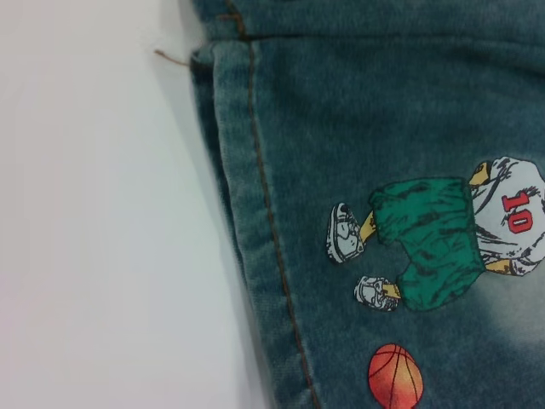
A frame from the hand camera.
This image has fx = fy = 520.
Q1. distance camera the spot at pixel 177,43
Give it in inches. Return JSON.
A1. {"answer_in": 7.8}

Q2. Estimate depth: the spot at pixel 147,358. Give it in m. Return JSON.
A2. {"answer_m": 0.184}

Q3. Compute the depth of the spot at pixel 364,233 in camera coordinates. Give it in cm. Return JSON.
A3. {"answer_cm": 22.8}

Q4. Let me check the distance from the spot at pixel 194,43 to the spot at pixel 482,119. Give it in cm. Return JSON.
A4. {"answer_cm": 14.5}

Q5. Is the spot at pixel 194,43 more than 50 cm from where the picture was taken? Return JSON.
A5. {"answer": false}

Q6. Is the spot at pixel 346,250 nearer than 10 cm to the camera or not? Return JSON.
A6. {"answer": false}

